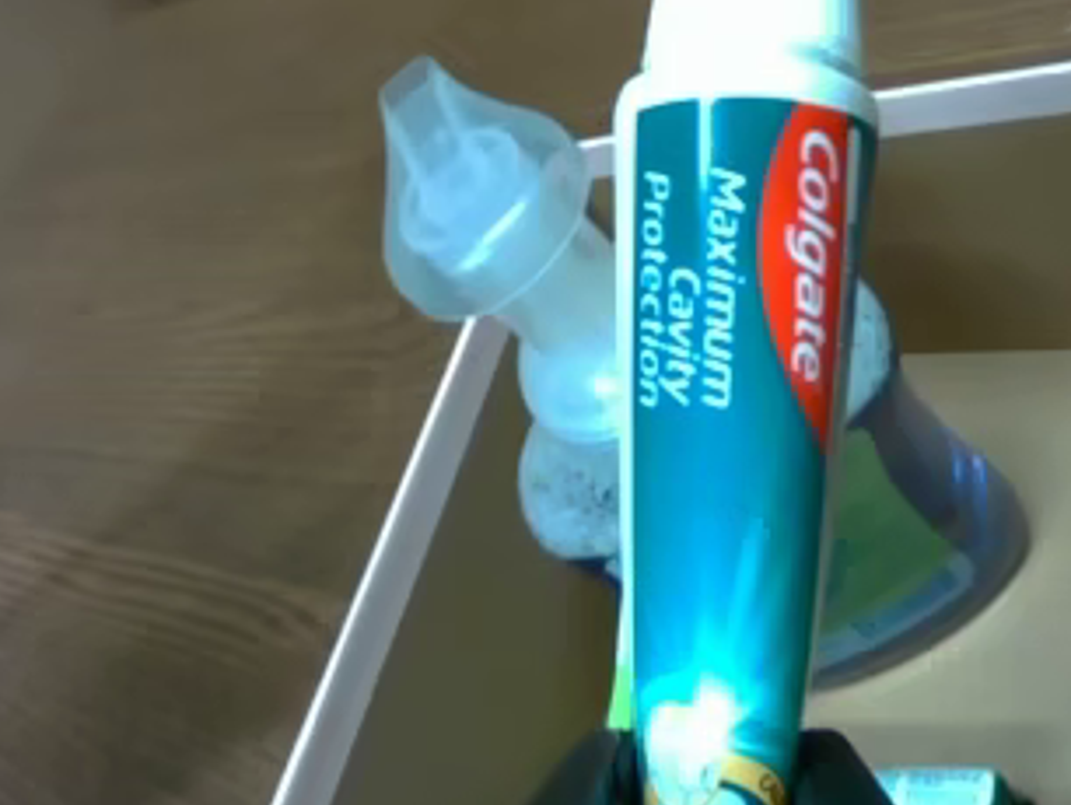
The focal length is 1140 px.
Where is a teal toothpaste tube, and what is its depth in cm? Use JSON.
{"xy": [736, 386], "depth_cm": 7.8}
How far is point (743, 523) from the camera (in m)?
0.078
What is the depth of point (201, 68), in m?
0.704
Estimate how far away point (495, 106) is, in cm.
18.6
